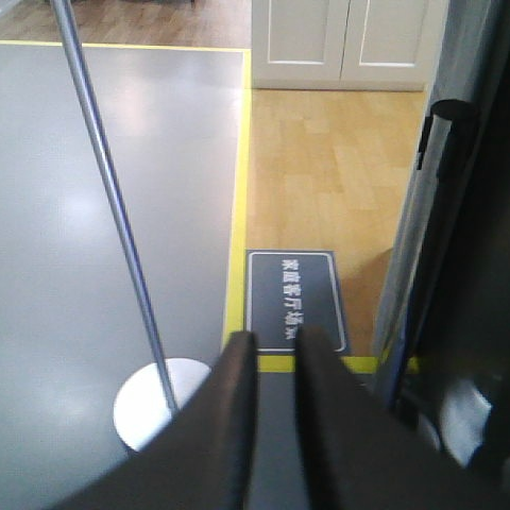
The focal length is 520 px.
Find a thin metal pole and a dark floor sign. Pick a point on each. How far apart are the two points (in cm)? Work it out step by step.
Thin metal pole: at (122, 228), depth ~ 88.9 cm
Dark floor sign: at (292, 286), depth ~ 164.6 cm
Offset across the image ~ 36.0 cm
Depth offset = 164.6 - 88.9 = 75.7 cm
Distance = sqrt(offset across the image**2 + depth offset**2) = sqrt(36.0**2 + 75.7**2) = 83.8 cm
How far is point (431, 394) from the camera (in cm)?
127.5
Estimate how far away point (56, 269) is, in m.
1.672
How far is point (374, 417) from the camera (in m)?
0.080
